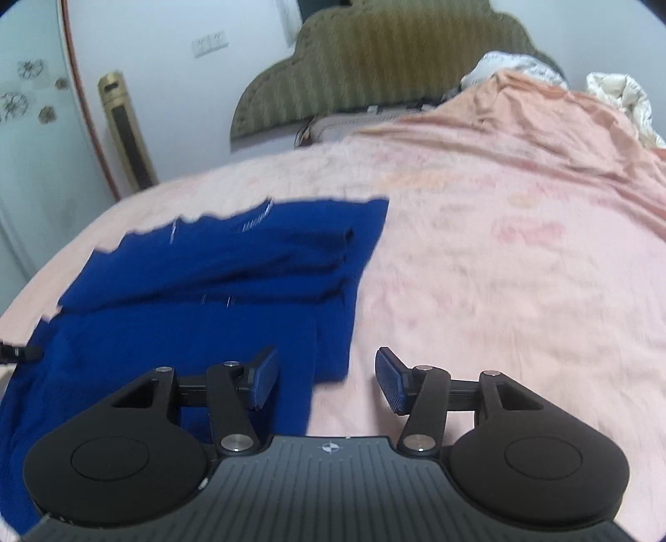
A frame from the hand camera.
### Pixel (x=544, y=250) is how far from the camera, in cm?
22.6 cm

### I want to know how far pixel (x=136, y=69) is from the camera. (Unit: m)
1.053 m

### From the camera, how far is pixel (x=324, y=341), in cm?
20.6 cm

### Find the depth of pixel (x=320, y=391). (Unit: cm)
17.7 cm

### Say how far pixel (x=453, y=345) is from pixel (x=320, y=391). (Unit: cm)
8.6 cm

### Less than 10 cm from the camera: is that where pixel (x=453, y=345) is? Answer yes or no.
No

